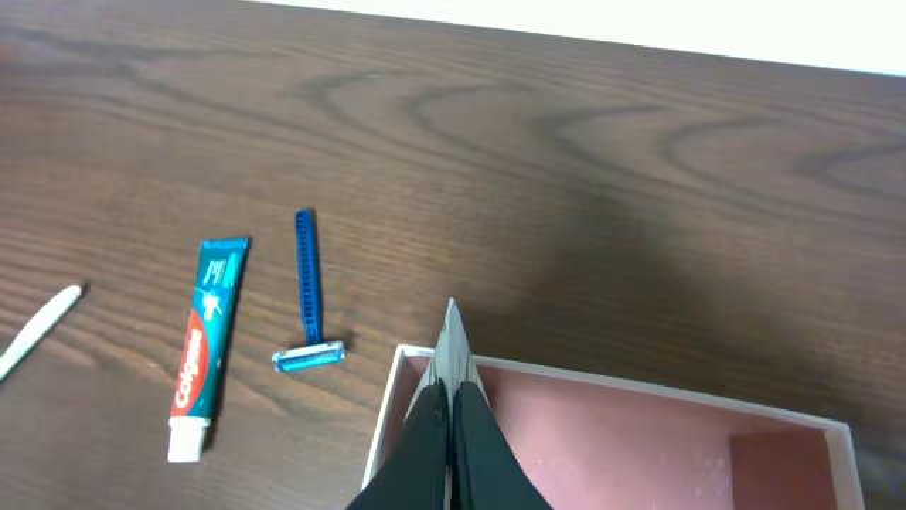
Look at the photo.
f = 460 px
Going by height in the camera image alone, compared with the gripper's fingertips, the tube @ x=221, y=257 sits higher.
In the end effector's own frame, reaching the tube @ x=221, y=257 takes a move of 6.3 inches left, 2.5 inches down and 8.6 inches forward.
